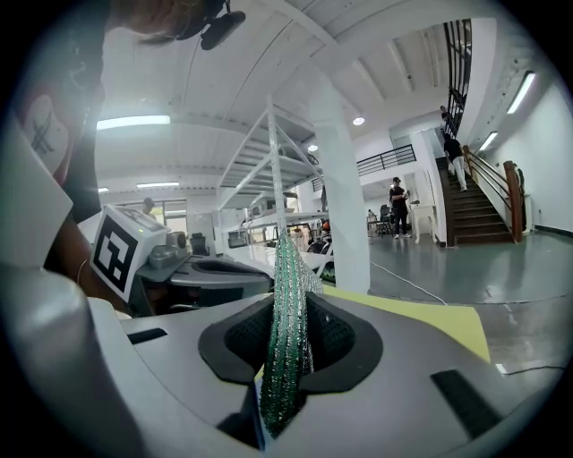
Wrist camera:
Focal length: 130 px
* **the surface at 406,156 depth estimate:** 406cm
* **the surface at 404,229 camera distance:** 298cm
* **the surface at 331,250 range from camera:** 114cm
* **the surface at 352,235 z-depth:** 99cm
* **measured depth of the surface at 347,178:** 98cm
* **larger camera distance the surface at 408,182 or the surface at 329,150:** The surface at 408,182
